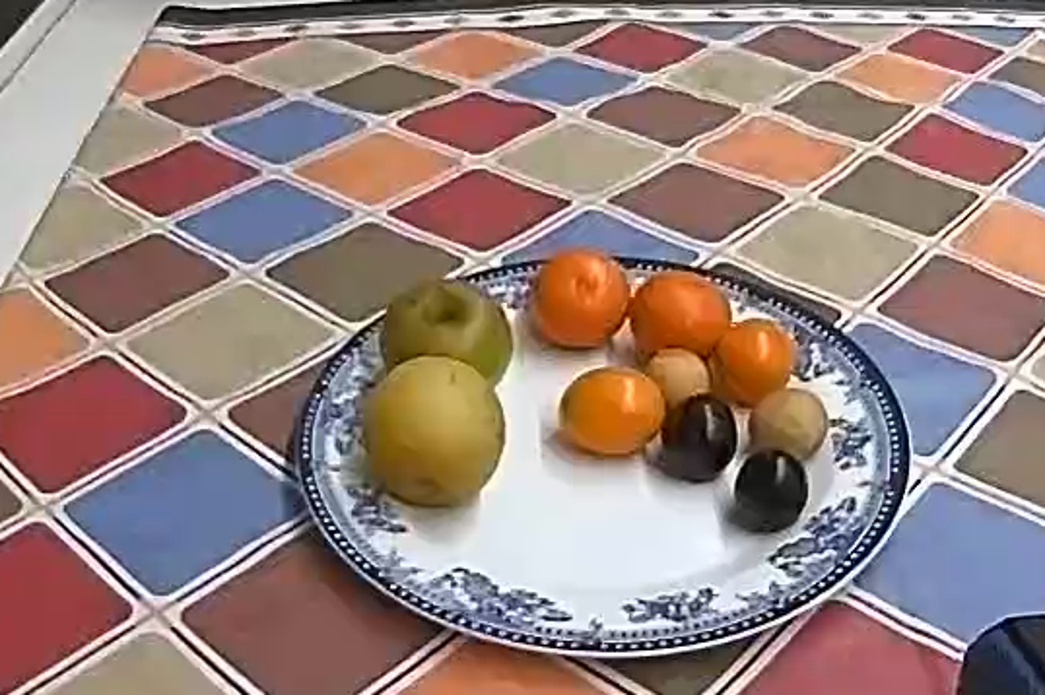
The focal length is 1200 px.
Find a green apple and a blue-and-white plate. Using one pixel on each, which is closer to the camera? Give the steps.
Green apple: pixel (441, 321), depth ~ 43.3 cm
Blue-and-white plate: pixel (593, 558), depth ~ 38.3 cm
Comparison: 38.3 < 43.3
Closer to the camera: blue-and-white plate
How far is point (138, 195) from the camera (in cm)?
62.1
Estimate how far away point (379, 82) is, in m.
0.736
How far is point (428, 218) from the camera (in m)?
0.587
